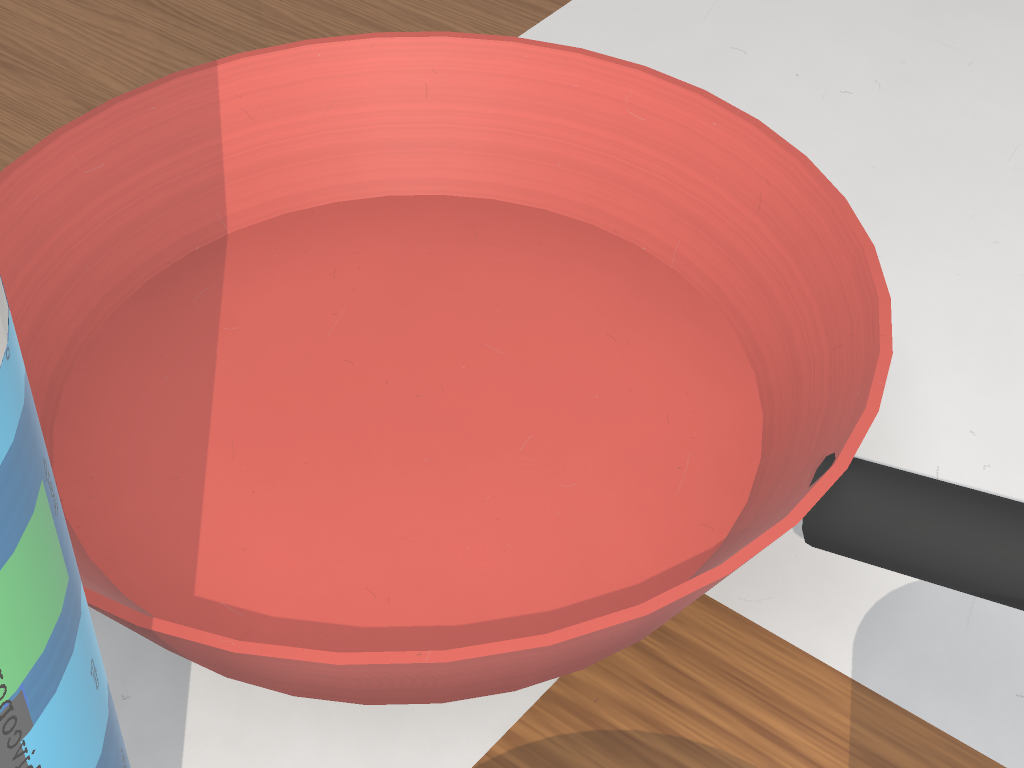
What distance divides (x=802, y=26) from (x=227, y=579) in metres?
0.314

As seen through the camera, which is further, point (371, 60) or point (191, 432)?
point (371, 60)

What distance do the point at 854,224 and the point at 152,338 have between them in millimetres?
192

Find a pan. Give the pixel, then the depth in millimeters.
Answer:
(452, 363), 449 millimeters

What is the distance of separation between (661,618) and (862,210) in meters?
0.199

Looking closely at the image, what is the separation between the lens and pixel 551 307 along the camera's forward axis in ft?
1.533

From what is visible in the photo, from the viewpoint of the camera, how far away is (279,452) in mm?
424

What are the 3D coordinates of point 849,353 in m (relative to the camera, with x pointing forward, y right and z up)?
(0.405, 0.083, 0.007)

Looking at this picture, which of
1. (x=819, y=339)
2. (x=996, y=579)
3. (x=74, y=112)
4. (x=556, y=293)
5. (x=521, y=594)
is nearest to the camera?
(x=996, y=579)

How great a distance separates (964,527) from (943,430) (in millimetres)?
96

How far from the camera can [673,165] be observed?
48.0 centimetres

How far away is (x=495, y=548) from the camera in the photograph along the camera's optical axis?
1.311 ft

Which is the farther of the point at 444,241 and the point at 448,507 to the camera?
the point at 444,241

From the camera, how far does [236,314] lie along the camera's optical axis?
18.30 inches

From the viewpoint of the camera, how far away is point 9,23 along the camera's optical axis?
189.2cm

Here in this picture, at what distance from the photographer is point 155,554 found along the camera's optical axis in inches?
15.67

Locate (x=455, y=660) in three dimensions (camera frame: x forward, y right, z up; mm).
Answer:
(323, -11, -54)

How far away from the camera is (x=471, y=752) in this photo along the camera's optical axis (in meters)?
0.361
